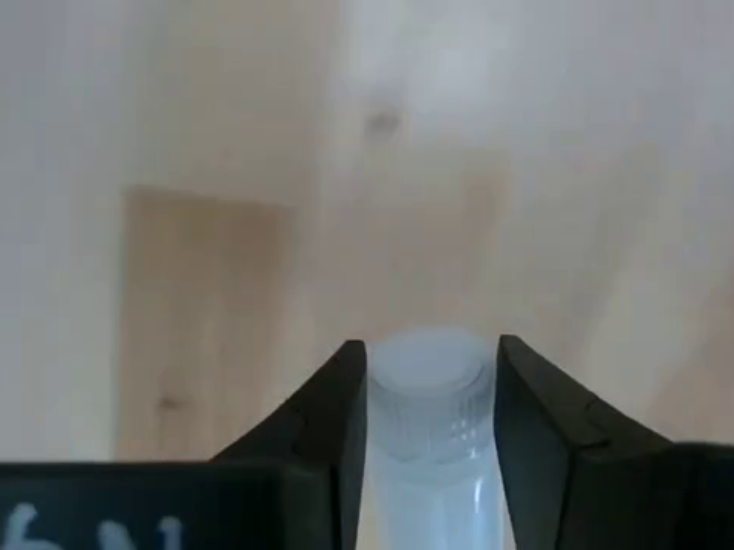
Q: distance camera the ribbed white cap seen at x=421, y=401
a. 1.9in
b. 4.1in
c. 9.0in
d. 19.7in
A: b
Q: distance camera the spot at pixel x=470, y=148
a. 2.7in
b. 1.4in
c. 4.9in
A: c
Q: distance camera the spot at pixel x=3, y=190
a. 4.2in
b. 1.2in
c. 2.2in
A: a
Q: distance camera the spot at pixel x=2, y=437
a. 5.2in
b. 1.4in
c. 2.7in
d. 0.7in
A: a
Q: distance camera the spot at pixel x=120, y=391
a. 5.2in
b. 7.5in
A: a
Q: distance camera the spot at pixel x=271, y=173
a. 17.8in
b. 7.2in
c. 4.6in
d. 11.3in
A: c
